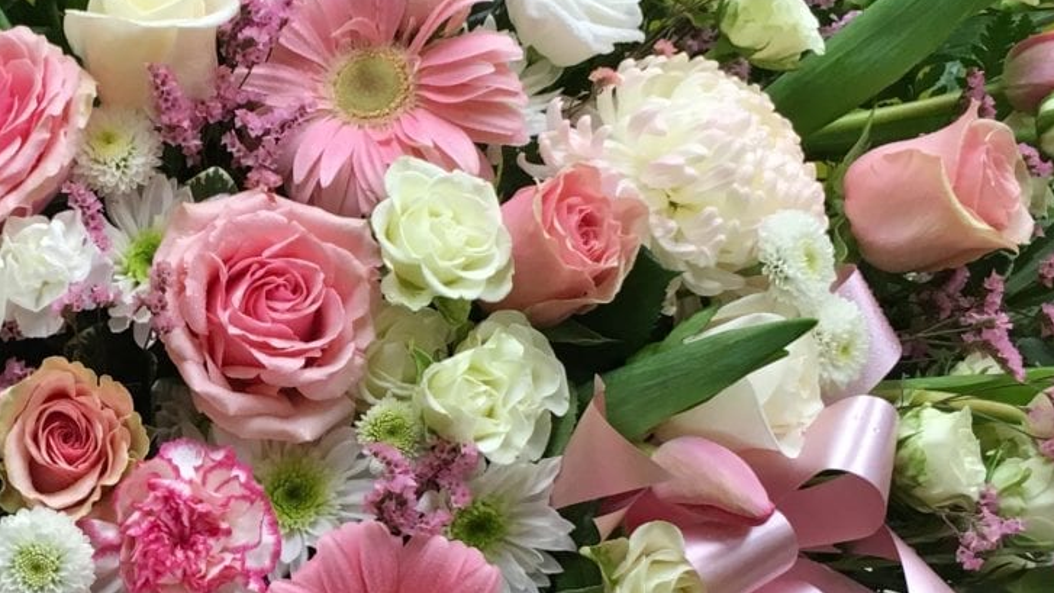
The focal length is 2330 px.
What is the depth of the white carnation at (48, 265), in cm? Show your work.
Endpoints: (54, 213), (54, 333)
Real span ≈ 4.3 cm
Span in pixels = 333 - 213 = 120 px
Depth = focal length * real span / span in pixels = 2330 * 4.3 / 120 = 83.5 cm
